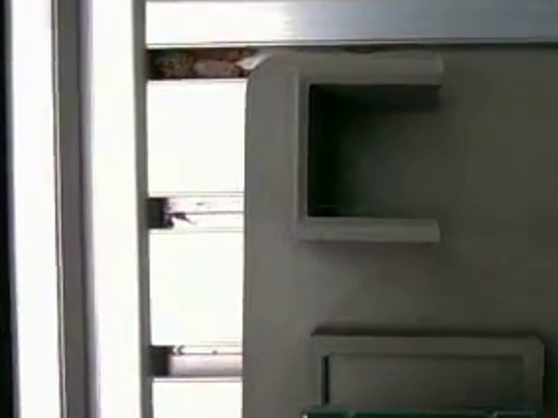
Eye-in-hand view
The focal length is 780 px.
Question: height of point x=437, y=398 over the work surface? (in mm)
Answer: 17 mm.

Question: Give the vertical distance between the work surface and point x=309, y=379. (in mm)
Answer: 15 mm.

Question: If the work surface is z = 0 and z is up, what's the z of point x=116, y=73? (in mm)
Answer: 0 mm.

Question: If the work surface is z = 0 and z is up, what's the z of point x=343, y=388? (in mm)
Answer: 16 mm.

